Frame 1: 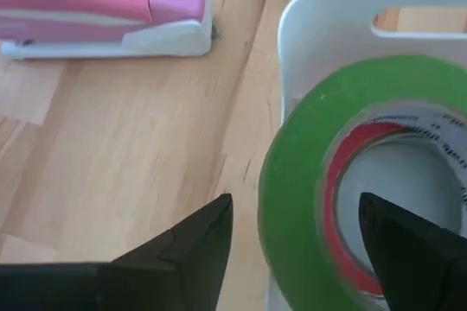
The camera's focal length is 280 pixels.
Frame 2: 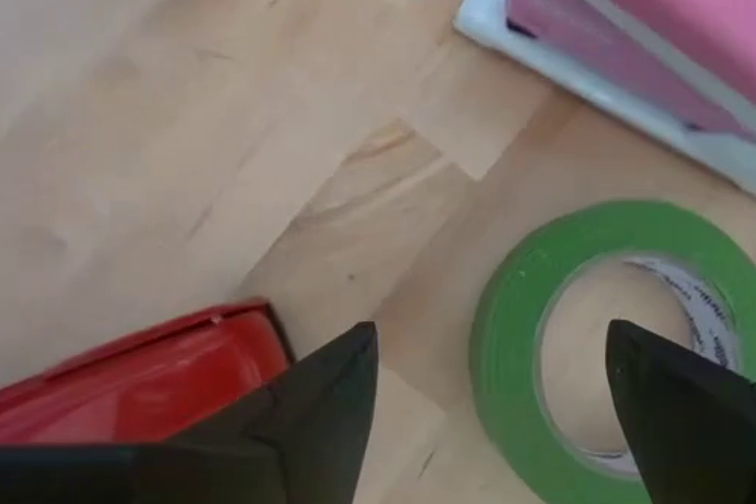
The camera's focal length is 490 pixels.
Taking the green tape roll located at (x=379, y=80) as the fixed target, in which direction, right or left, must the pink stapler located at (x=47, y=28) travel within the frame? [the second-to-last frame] right
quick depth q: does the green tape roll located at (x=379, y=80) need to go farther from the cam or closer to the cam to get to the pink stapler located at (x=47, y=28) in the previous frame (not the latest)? farther
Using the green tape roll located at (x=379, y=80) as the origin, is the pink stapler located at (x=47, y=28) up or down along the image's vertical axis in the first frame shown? up
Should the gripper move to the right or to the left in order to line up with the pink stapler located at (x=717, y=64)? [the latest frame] right
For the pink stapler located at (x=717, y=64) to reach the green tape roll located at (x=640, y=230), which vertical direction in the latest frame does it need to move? down
